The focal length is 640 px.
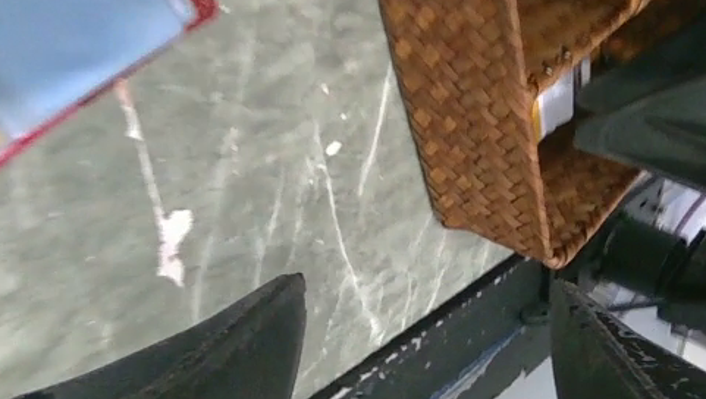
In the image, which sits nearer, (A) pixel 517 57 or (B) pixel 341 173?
(A) pixel 517 57

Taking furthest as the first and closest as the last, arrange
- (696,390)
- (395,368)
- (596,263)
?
(596,263) → (395,368) → (696,390)

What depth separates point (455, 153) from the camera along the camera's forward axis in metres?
0.310

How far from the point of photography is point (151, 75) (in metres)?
0.234

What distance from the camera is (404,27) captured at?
0.280 metres

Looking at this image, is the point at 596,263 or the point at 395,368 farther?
the point at 596,263

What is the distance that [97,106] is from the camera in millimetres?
226

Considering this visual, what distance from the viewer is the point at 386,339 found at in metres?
0.376

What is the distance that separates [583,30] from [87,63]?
211 millimetres

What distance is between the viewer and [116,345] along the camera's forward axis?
0.853 ft

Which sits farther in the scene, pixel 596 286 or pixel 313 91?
pixel 596 286

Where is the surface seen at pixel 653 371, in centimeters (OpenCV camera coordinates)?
(4.2, 2.4, 8.3)

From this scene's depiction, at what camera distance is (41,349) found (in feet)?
0.790

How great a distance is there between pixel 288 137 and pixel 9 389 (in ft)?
0.451

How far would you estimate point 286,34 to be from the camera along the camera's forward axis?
26.4 cm

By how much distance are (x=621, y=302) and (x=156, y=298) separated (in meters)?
0.401

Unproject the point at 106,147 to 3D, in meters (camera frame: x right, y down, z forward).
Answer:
(-0.083, -0.018, 0.232)

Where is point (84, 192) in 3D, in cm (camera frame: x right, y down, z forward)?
(-9.0, -0.2, 23.2)

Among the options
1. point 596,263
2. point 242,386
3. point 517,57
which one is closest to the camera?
point 242,386

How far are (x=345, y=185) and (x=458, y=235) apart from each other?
0.109 meters

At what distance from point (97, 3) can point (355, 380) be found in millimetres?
245

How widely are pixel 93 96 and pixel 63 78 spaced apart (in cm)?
1.7

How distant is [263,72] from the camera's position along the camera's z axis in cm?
26.3
